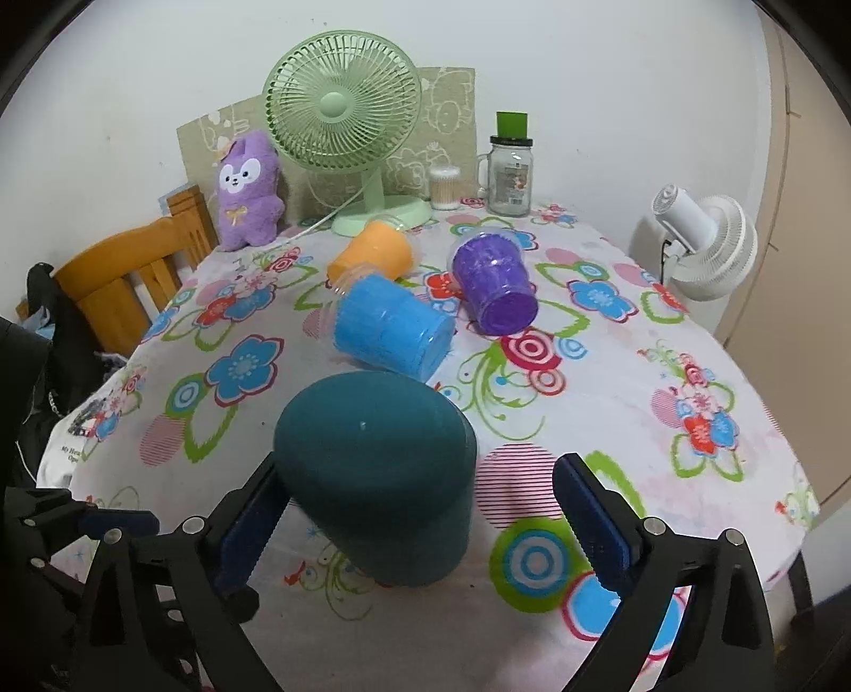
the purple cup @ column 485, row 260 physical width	0.059 metres
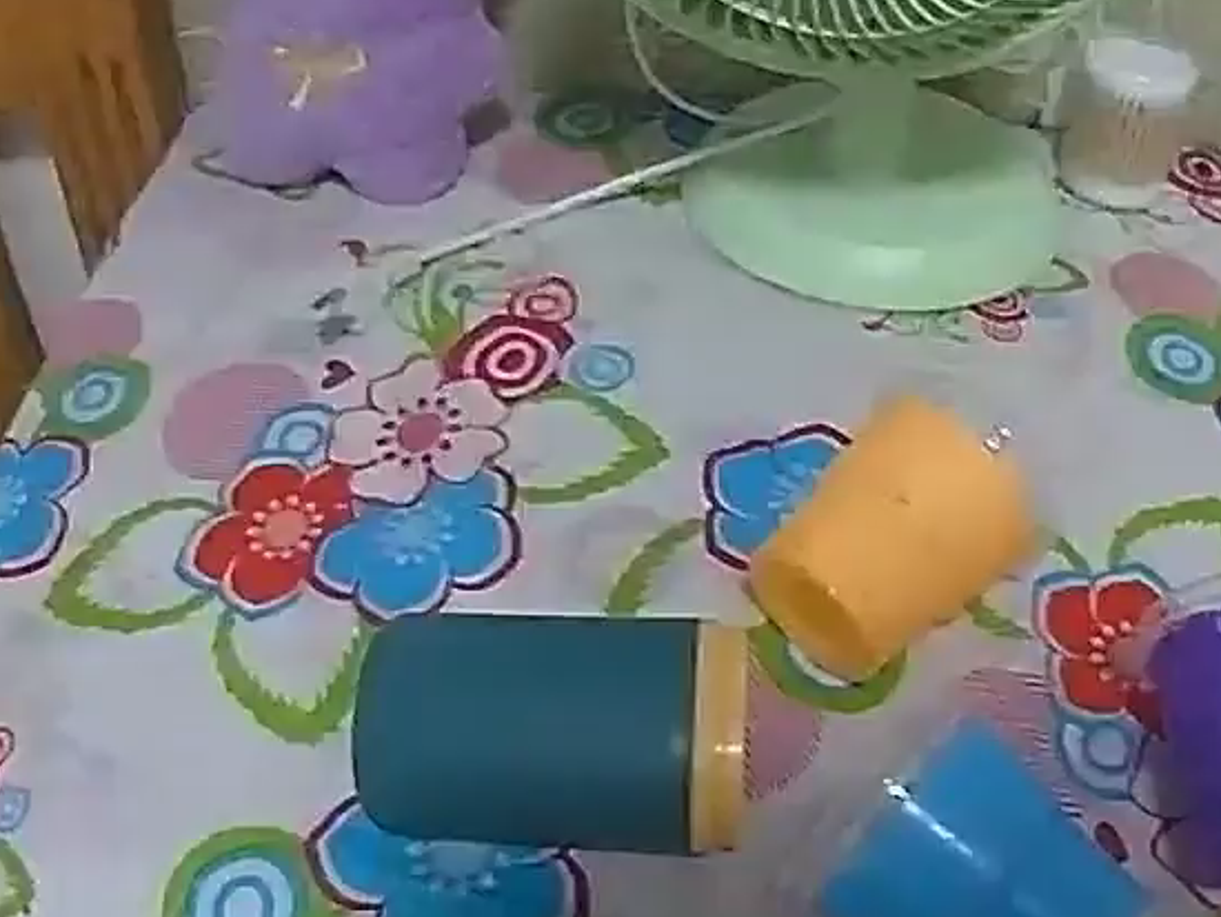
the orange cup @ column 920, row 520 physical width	0.061 metres
